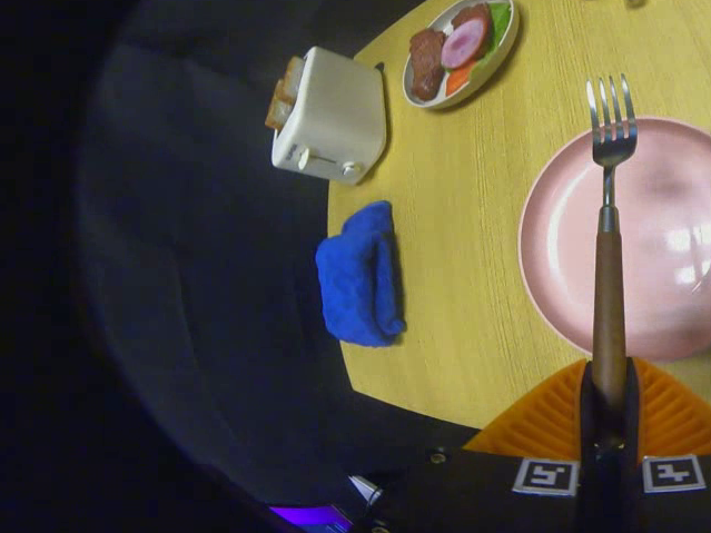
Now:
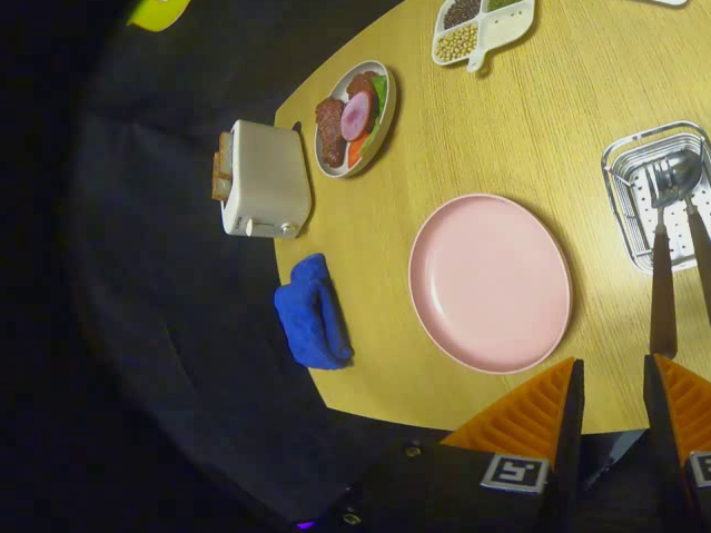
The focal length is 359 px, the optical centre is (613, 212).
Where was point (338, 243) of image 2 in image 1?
[414, 189]
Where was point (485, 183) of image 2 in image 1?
[642, 112]
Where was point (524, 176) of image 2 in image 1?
[699, 109]
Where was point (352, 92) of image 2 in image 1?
[459, 22]
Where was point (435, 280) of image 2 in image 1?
[555, 229]
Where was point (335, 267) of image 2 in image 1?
[403, 219]
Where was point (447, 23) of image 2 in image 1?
out of view
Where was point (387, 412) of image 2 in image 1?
[432, 403]
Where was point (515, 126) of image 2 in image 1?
[685, 55]
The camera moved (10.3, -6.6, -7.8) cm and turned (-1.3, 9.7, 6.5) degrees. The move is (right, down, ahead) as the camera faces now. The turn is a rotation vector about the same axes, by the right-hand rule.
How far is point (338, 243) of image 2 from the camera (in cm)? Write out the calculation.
Match in image 1: (414, 189)
Lens distortion: too large to triangulate
Estimated depth ≈ 43.0 cm
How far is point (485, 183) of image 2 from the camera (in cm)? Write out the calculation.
Match in image 1: (642, 112)
Lens distortion: too large to triangulate
Estimated depth ≈ 37.0 cm
